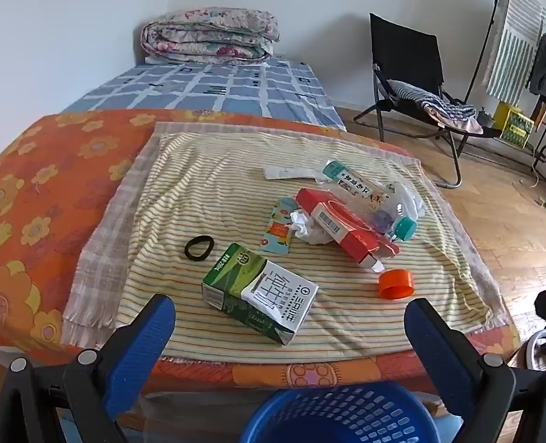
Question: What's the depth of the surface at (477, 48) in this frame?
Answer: roughly 125.3 cm

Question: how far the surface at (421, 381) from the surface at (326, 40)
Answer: roughly 167.9 cm

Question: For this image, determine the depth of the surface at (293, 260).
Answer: roughly 32.6 cm

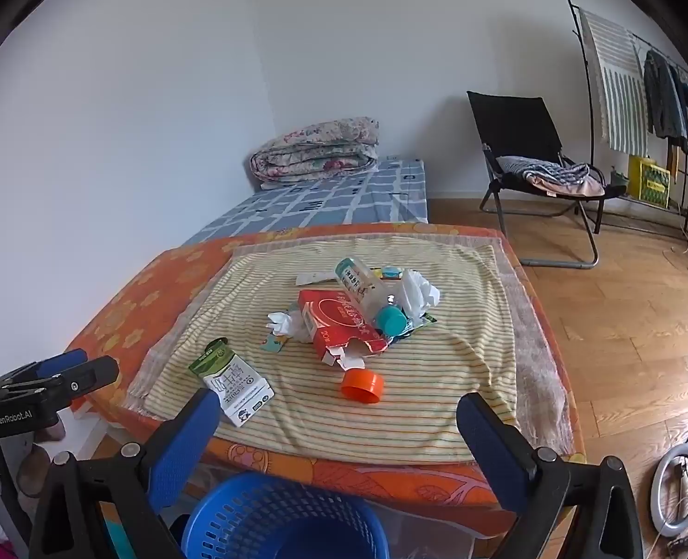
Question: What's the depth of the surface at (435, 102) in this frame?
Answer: roughly 134.1 cm

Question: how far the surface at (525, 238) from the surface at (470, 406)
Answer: roughly 129.2 cm

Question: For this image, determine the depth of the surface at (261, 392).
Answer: roughly 28.1 cm

